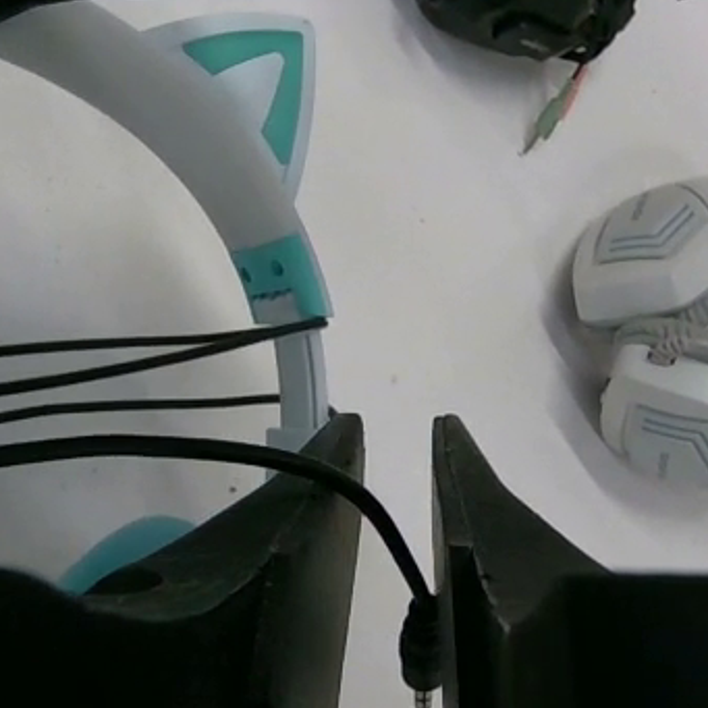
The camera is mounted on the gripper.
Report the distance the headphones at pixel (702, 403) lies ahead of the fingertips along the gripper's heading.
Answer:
0.136 m forward.
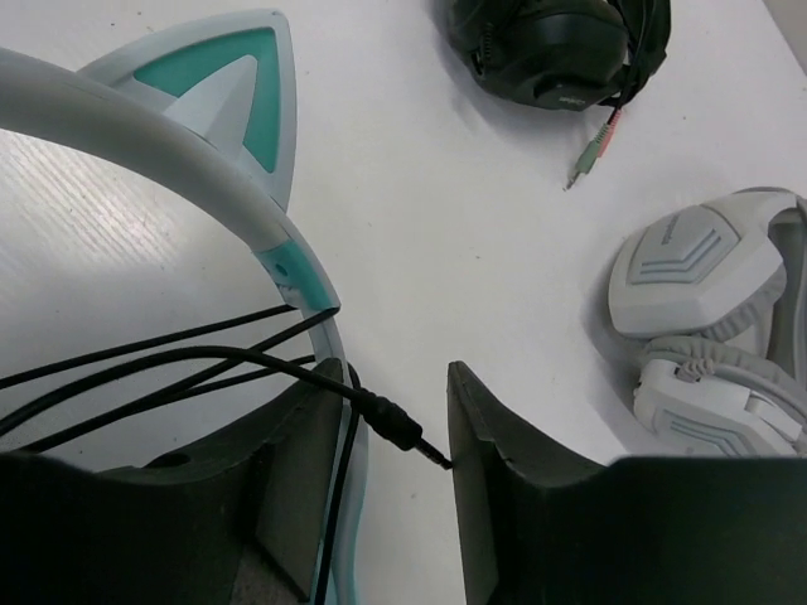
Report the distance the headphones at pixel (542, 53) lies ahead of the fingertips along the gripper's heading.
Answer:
0.195 m forward.
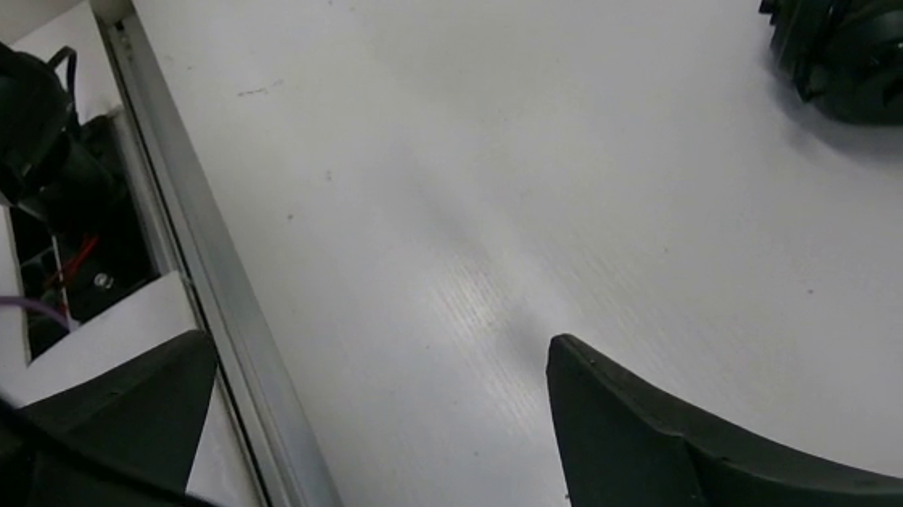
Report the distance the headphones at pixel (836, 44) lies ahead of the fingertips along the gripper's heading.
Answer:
0.213 m forward.
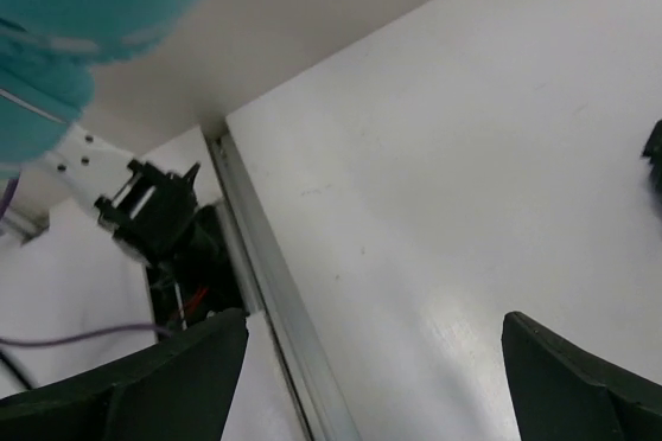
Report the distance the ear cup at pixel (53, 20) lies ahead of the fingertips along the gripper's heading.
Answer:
0.038 m forward.
